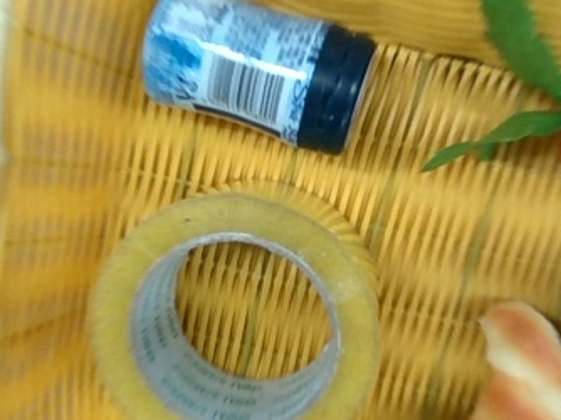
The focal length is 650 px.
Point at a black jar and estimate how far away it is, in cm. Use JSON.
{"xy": [259, 66], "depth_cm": 23.0}
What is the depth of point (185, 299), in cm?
30.0
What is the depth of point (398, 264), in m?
0.29
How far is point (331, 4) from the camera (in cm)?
24.9
